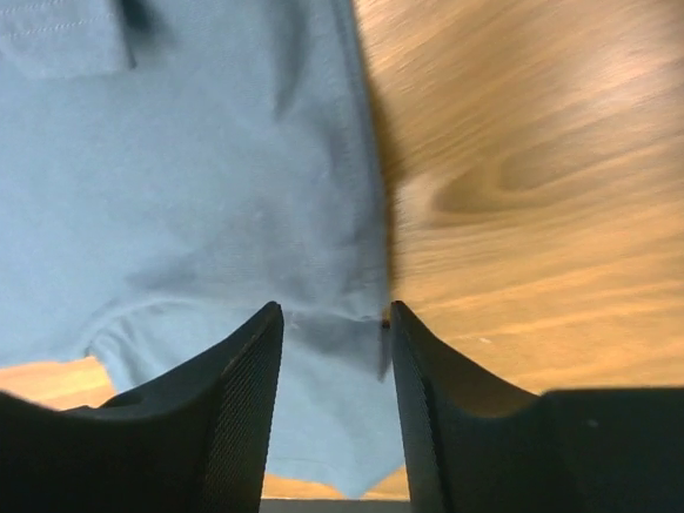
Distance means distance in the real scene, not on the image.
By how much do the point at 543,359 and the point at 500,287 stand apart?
0.135 feet

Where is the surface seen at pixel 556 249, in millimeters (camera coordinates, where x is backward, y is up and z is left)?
(-157, 2, -74)

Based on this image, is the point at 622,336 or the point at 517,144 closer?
the point at 517,144

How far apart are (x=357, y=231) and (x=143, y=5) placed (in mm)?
103

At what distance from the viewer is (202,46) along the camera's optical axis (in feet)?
0.493

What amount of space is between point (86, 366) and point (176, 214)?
17.0 cm

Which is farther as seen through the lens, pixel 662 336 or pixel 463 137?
pixel 662 336

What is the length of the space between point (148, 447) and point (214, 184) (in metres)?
0.141

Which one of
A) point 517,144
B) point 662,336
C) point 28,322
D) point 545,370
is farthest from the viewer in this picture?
point 28,322

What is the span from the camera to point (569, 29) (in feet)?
0.391

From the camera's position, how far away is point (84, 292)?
0.254 m

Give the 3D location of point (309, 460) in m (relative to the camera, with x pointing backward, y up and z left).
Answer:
(-0.290, -0.127, 0.020)

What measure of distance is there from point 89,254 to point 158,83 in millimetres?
110

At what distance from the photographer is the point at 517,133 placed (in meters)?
0.139

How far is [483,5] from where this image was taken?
122mm

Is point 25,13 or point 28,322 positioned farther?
point 28,322

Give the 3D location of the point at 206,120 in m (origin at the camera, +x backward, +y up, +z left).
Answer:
(-0.166, 0.049, 0.049)

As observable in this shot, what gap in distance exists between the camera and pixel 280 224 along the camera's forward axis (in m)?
0.185

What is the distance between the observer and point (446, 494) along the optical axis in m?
0.061

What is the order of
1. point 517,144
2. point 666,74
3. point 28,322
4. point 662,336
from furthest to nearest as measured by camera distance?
point 28,322
point 662,336
point 517,144
point 666,74

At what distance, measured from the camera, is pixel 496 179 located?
0.149 meters

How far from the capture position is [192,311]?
0.235 meters

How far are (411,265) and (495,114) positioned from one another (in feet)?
0.214
